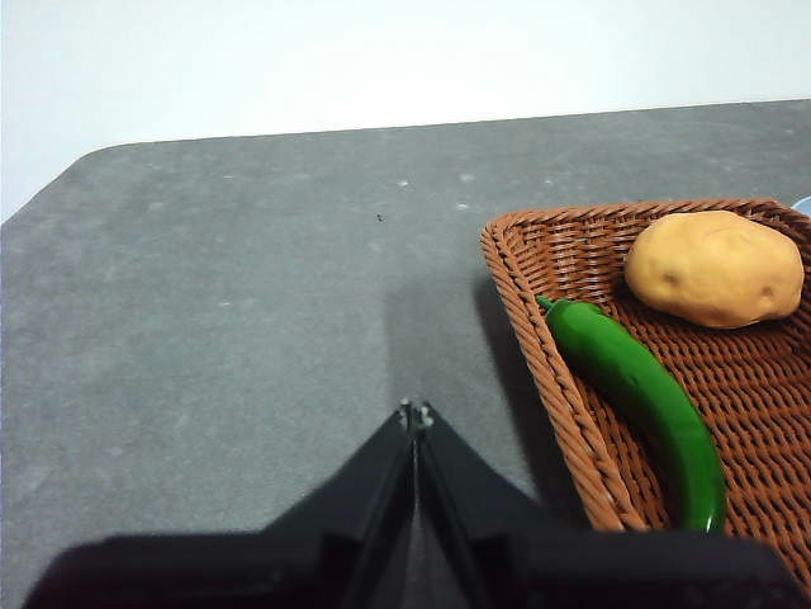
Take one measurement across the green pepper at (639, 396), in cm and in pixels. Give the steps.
Real size ≈ 12.4 cm
Edge pixels: (574, 302), (724, 519)
Size in pixels = sqrt((724 - 574)^2 + (519 - 302)^2) = 264 px
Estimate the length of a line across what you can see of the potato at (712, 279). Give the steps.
Real size ≈ 6.4 cm
Edge pixels: (697, 323), (736, 214)
Size in pixels = sqrt((736 - 697)^2 + (323 - 214)^2) = 116 px
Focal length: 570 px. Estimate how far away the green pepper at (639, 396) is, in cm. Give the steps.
Depth = focal length * real size / size in pixels = 570 * 12.4 / 264 = 26.8 cm
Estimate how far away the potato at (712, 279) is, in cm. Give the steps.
Depth = focal length * real size / size in pixels = 570 * 6.4 / 116 = 31.4 cm
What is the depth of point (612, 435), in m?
0.27
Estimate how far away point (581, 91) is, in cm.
73.5
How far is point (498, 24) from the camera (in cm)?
68.0
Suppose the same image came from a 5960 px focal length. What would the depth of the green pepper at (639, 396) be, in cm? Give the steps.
Depth = focal length * real size / size in pixels = 5960 * 12.4 / 264 = 279.9 cm
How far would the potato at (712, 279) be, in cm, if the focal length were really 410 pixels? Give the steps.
Depth = focal length * real size / size in pixels = 410 * 6.4 / 116 = 22.6 cm
